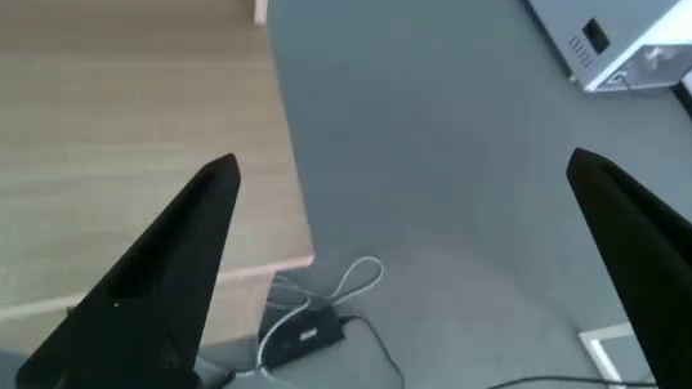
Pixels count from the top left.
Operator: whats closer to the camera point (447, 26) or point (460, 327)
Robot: point (460, 327)
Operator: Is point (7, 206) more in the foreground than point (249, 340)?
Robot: yes
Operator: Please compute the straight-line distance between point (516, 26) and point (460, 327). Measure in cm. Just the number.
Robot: 142
